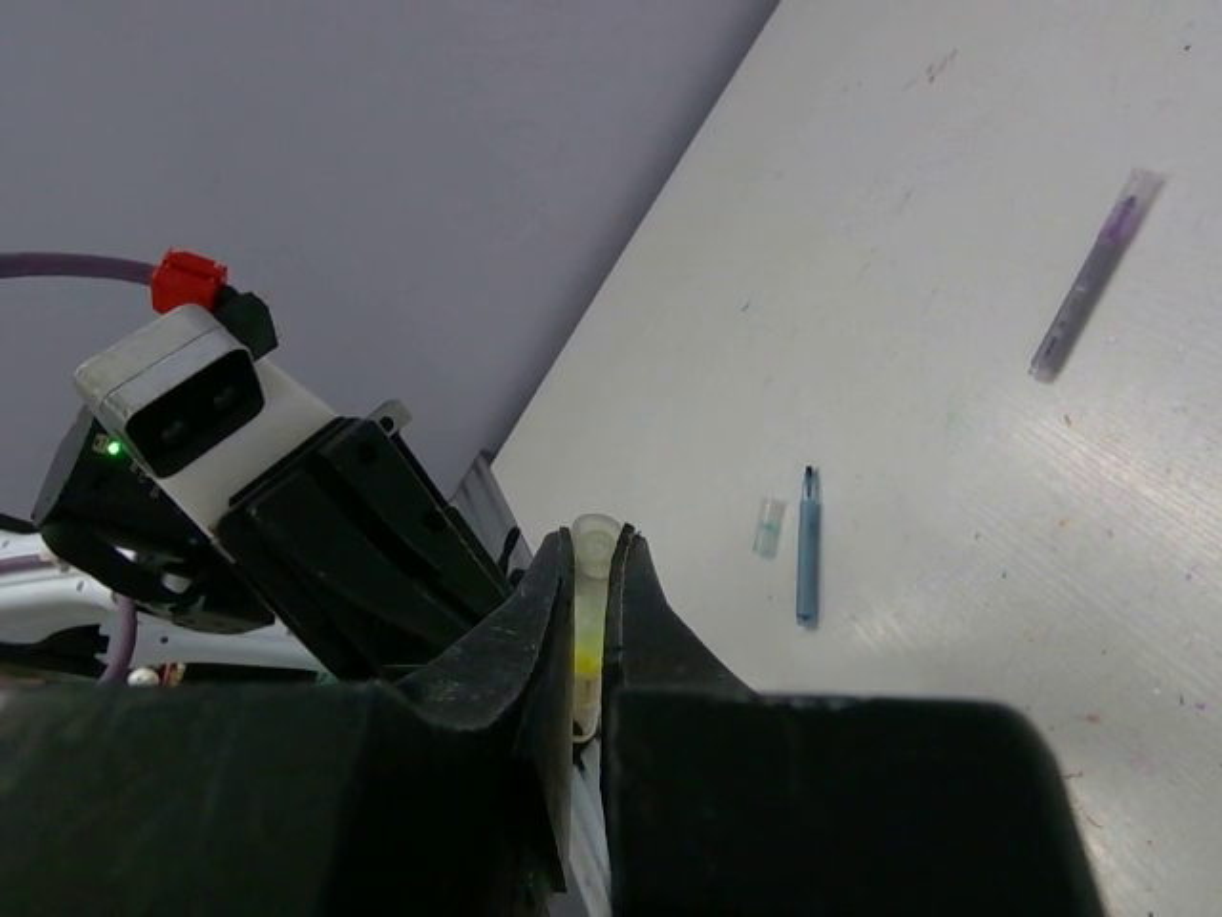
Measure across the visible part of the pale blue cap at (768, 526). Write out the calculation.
Real size ≈ 4.0 cm
Edge pixels: (763, 556), (774, 499)
Size in the image = √((774 - 763)² + (556 - 499)²) = 58 px
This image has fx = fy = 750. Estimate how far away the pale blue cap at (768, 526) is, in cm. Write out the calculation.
Depth = focal length × real size / size in the image = 750 × 4.0 / 58 = 51.7 cm
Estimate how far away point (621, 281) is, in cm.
77.8
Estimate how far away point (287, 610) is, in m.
0.247
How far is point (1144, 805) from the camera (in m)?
0.315
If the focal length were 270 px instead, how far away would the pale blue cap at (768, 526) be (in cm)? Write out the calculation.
Depth = focal length × real size / size in the image = 270 × 4.0 / 58 = 18.6 cm
